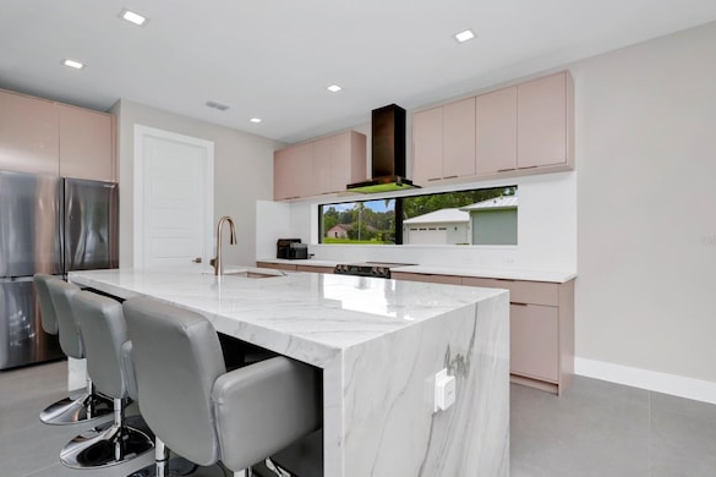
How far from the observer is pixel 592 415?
2401 mm

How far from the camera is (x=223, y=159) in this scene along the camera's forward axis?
16.0 feet

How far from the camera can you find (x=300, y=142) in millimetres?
5406

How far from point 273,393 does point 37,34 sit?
11.2 feet

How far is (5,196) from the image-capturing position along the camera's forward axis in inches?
124

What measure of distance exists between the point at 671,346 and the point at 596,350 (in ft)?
1.60

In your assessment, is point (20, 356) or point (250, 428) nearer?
point (250, 428)

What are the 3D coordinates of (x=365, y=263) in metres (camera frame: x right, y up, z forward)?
(0.09, -0.31, 4.54)

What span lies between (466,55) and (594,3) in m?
0.91

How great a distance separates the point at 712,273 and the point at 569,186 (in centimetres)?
115

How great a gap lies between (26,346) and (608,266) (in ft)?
16.7

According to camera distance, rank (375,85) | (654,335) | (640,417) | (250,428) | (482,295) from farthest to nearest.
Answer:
(375,85) → (654,335) → (640,417) → (482,295) → (250,428)

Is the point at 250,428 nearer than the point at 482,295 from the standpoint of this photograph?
Yes

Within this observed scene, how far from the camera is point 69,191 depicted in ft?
11.4

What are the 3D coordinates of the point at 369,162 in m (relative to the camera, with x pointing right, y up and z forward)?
(0.14, 0.98, 4.69)

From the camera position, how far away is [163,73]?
3344 millimetres

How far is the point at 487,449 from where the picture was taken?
59.0 inches

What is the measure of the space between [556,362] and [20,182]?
15.5ft

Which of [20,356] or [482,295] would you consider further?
[20,356]

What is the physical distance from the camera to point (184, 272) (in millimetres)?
2601

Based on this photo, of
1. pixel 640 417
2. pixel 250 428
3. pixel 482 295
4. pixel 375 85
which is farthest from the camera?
pixel 375 85

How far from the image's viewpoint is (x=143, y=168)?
4.13 metres

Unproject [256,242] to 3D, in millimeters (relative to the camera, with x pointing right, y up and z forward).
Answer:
(-1481, -62, 5283)
